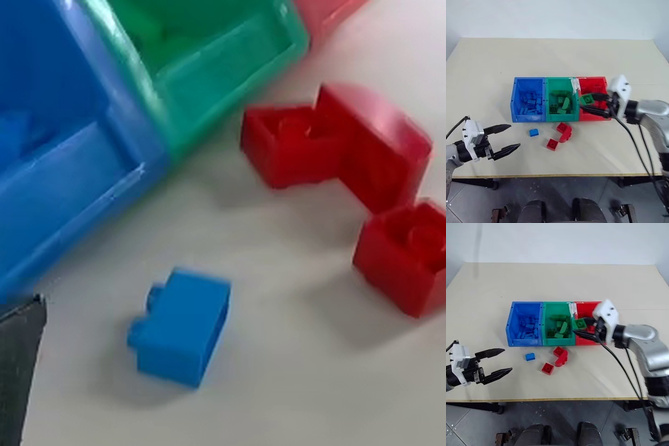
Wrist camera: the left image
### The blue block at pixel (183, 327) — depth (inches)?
7.3 inches.

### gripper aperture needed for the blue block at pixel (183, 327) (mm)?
22 millimetres.

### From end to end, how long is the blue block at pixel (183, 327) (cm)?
3.3 centimetres.

